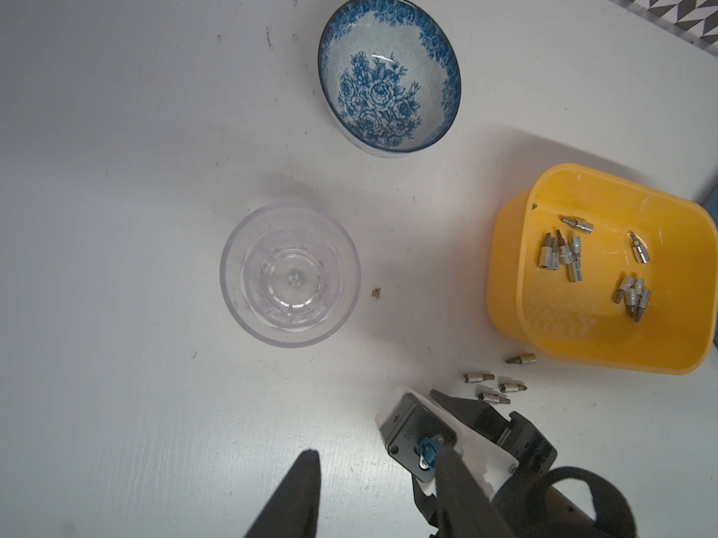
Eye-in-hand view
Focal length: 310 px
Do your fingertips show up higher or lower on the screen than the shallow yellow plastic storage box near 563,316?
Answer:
lower
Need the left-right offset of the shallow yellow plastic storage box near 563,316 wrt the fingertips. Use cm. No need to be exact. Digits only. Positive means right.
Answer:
+24
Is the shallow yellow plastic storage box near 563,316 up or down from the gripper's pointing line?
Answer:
down
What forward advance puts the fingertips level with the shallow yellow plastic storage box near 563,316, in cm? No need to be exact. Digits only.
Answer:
23
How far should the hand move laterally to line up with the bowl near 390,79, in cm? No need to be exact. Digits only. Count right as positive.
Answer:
+4
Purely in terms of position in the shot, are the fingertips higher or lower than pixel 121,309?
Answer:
lower
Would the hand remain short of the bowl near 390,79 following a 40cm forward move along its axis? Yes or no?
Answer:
no
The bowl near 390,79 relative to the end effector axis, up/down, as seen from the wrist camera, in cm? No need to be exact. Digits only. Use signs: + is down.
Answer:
-11
